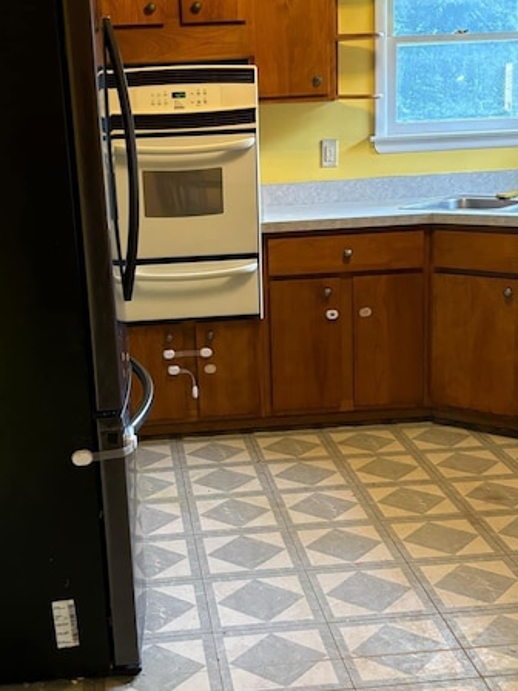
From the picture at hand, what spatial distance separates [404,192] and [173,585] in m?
2.30

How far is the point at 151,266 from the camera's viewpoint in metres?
3.53

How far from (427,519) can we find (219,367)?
3.57 ft

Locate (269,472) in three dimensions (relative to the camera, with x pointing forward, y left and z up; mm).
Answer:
(3467, -35, -480)

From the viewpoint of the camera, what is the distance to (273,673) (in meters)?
2.26

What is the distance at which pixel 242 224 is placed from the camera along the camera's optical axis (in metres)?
3.53

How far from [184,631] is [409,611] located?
0.61 metres

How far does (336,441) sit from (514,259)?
39.5 inches

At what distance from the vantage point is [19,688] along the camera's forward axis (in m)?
2.20

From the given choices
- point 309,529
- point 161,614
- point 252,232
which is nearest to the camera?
point 161,614

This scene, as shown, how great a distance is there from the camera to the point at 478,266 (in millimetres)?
3660

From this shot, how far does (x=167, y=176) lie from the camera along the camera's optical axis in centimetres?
347

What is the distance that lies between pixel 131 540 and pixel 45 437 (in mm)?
336

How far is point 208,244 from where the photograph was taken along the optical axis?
3537 millimetres

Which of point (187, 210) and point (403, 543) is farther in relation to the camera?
point (187, 210)

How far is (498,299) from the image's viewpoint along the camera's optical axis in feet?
11.9

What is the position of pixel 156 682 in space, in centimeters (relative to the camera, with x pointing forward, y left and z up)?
(222, 25, -82)

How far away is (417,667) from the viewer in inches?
89.3

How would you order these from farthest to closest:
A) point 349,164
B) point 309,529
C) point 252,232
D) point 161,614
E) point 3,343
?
point 349,164 → point 252,232 → point 309,529 → point 161,614 → point 3,343

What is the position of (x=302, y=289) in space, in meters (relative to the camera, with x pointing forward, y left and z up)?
(3.72, -0.18, 0.23)

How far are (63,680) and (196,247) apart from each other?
1.80 metres

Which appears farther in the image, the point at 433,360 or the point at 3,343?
the point at 433,360

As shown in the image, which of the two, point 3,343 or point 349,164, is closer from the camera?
point 3,343
